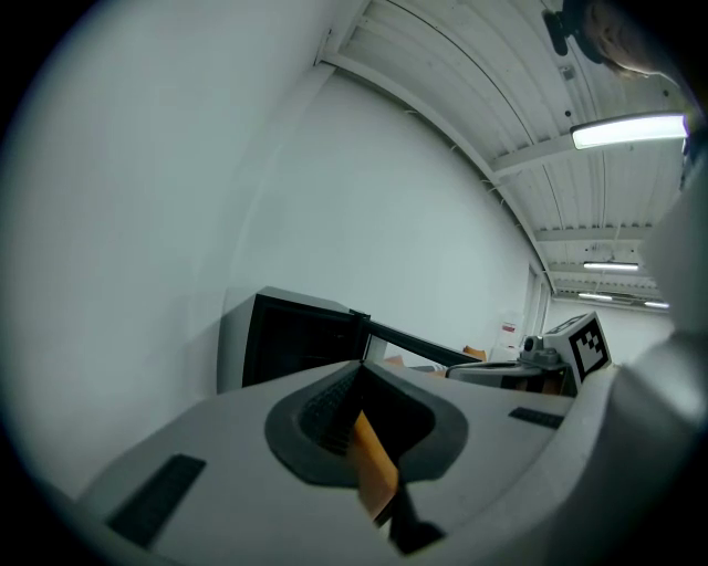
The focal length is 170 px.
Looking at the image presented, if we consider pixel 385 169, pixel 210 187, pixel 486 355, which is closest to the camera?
pixel 210 187

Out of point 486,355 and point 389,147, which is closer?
point 389,147

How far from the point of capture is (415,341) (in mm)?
430

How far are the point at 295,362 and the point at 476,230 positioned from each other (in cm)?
202.2

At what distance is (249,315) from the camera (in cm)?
77.1

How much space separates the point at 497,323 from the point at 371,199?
232.6cm

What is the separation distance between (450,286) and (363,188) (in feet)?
3.646

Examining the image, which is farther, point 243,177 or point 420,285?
point 420,285

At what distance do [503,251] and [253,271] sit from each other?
2.852 m

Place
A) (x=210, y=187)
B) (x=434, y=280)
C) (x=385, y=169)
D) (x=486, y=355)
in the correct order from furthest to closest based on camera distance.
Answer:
(x=486, y=355) → (x=434, y=280) → (x=385, y=169) → (x=210, y=187)

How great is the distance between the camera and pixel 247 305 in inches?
30.06

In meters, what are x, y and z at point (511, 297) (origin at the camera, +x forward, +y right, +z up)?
(2.079, 2.453, -0.275)

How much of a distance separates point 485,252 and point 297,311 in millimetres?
2074

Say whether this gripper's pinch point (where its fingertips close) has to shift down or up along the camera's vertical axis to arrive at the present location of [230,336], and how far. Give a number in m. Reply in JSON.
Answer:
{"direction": "down", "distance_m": 0.240}

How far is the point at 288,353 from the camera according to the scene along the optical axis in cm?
54.6

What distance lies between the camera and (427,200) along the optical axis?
124.4cm

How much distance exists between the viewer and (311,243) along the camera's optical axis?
2.918 ft

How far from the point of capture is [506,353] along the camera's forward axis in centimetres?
165.5

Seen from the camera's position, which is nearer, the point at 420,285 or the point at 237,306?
the point at 237,306

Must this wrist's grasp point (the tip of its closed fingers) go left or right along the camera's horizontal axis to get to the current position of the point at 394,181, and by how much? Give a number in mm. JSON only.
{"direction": "right", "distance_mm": 268}

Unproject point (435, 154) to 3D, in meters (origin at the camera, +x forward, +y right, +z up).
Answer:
(1.291, 0.756, 1.217)

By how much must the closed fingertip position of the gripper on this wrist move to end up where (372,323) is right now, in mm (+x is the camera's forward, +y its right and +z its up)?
(456, 47, -95)

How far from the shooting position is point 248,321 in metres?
0.768

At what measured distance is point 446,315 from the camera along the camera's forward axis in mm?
1387

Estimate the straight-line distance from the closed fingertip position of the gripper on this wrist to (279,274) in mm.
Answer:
830

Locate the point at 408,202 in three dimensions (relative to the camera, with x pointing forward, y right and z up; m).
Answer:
(1.162, 0.393, 0.587)

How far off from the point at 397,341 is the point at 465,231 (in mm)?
1547
